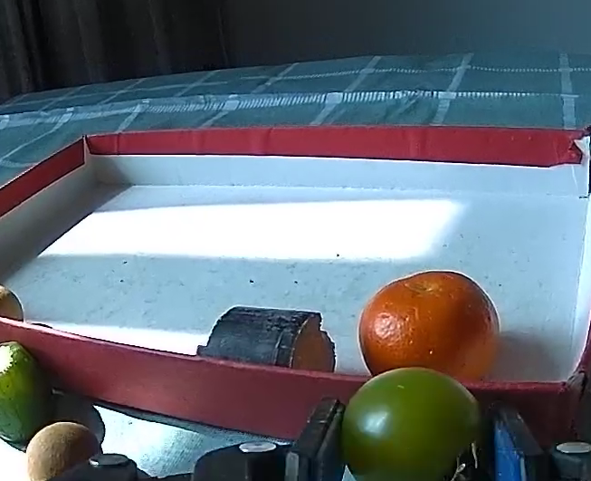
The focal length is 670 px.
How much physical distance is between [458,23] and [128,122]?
765 millimetres

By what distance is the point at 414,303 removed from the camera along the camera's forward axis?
20.2 centimetres

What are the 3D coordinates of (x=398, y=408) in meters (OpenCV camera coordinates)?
(0.018, 0.030, 0.119)

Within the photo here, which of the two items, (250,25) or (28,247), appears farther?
(250,25)

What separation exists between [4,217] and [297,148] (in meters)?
0.17

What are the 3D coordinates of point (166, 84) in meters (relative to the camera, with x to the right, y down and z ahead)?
(-0.140, -0.163, 0.698)

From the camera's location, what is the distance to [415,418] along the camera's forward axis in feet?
0.39

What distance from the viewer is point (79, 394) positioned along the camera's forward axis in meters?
0.24

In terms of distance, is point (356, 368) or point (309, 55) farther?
point (309, 55)

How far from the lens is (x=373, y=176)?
0.35 meters

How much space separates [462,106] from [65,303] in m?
0.31

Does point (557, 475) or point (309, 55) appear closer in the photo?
point (557, 475)

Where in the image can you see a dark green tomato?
(412,437)

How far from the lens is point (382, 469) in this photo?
4.65 inches

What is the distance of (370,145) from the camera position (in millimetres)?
350

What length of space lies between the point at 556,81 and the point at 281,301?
0.35 meters

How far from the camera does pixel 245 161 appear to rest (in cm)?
38.3

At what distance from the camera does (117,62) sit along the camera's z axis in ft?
4.19
